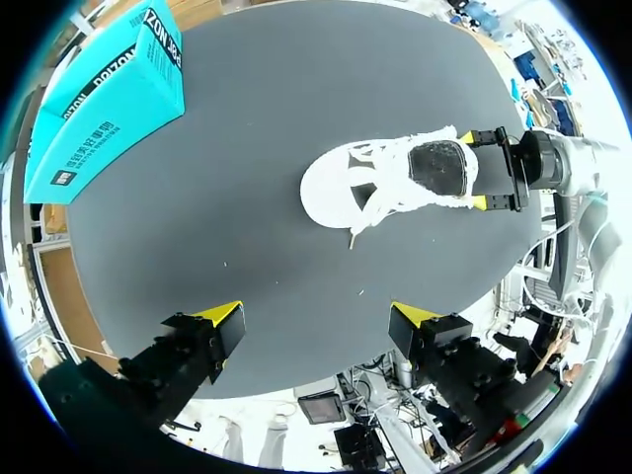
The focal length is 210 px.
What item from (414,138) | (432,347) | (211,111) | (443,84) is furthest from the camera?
(443,84)

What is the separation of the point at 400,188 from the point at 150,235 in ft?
1.051

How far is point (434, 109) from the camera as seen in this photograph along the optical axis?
0.885ft

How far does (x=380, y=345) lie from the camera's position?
28.8cm

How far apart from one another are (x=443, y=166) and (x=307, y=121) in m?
0.175

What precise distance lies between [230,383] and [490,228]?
551 mm

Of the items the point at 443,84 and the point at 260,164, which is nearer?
the point at 260,164

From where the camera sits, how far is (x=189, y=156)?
227 millimetres

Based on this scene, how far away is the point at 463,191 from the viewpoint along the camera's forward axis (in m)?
0.172

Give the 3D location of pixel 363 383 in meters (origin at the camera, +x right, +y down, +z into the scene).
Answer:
(0.257, 0.851, 0.930)

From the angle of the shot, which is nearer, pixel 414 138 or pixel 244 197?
pixel 414 138

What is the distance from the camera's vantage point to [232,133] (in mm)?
233

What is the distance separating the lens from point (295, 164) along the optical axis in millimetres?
248

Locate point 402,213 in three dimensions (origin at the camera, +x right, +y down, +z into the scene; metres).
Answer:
(0.117, -0.026, 0.273)

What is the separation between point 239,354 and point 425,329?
0.286 meters

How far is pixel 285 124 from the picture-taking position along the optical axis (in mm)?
242

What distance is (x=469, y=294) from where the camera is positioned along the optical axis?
0.309 meters

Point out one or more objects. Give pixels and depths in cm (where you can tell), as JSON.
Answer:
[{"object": "shoebox", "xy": [104, 109]}, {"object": "shoe", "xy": [390, 183], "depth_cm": 18.2}]
